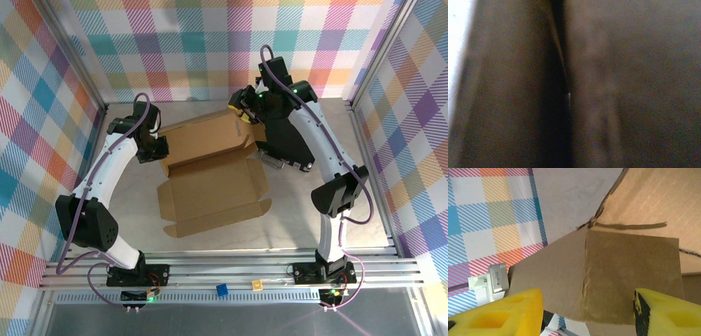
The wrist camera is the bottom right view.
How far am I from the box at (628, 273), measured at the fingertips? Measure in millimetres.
24 millimetres away.
